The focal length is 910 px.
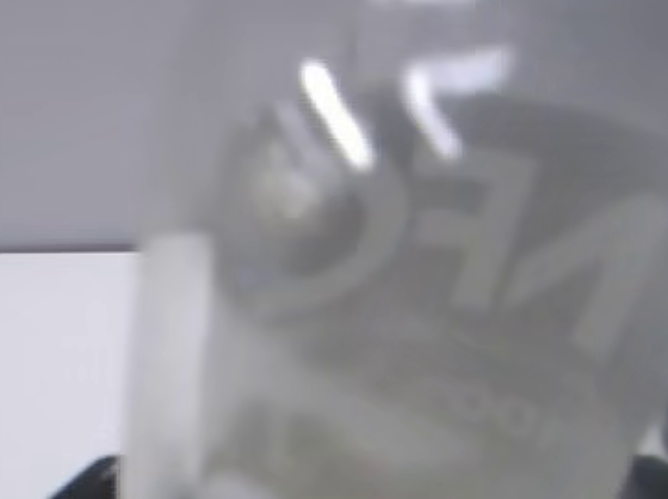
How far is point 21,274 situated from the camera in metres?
0.272

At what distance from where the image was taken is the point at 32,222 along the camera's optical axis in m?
0.279

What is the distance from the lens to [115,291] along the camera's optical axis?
265 mm

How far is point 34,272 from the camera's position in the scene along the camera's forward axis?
273 millimetres

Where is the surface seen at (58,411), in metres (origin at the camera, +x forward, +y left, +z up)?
(0.223, 0.067, -0.040)

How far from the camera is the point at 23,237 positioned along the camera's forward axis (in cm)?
28.3

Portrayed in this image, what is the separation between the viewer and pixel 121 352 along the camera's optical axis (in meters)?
0.242

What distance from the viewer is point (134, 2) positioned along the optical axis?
0.230 metres

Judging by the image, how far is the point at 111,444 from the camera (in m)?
0.214

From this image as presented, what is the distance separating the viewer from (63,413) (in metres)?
0.222
